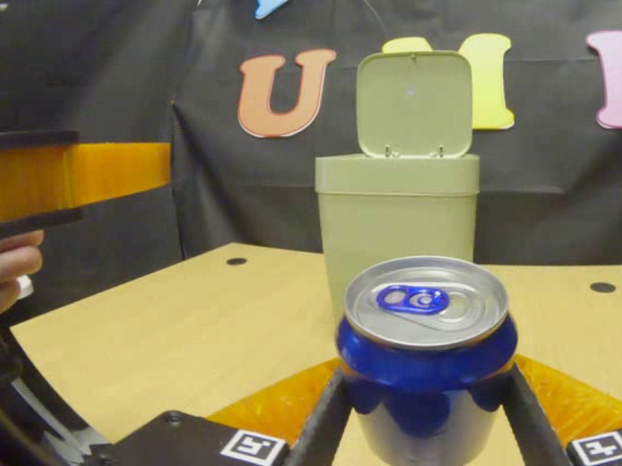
Q1. What is the depth value of the point at [162, 286]?
Options: 167 centimeters | 78 centimeters
A1. 78 centimeters

Q2. What is the depth value of the point at [609, 357]?
Options: 67 centimeters | 144 centimeters | 31 centimeters
A2. 31 centimeters

Q3. What is the depth value of the point at [522, 20]?
Options: 34 centimeters | 109 centimeters | 61 centimeters
A3. 61 centimeters

Q4. What is the depth value of the point at [284, 341]?
Options: 81 centimeters | 52 centimeters | 21 centimeters | 33 centimeters
A4. 52 centimeters

Q5. What is the depth value of the point at [437, 278]?
Options: 32 centimeters | 12 centimeters | 53 centimeters | 19 centimeters
A5. 12 centimeters

